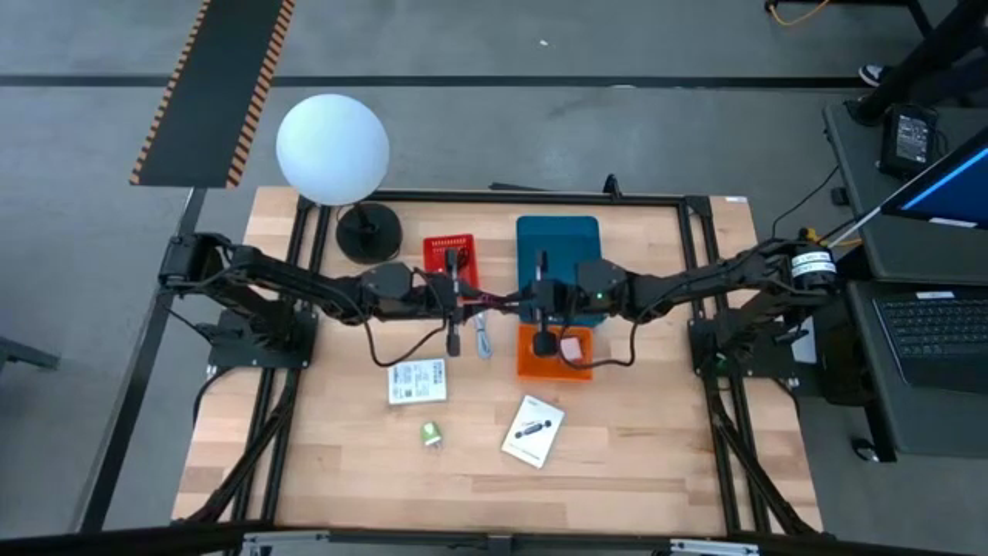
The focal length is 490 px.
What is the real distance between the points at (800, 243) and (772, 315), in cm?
15.3
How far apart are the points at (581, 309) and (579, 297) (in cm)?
2.1
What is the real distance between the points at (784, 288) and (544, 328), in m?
0.37
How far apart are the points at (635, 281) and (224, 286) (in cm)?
63.8
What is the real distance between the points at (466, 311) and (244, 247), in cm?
34.8
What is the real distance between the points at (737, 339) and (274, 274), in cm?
79.3
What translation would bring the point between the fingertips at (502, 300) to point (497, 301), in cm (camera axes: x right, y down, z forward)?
-0.8, 0.2, -0.8
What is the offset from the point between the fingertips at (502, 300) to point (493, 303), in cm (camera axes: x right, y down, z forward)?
-1.6, 0.5, -1.1
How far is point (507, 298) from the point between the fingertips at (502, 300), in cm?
2.1
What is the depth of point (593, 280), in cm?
76.4
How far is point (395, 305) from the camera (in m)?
0.77
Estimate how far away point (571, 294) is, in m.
0.84
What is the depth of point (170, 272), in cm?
67.2
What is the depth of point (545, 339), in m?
0.83
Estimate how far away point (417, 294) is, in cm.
82.0
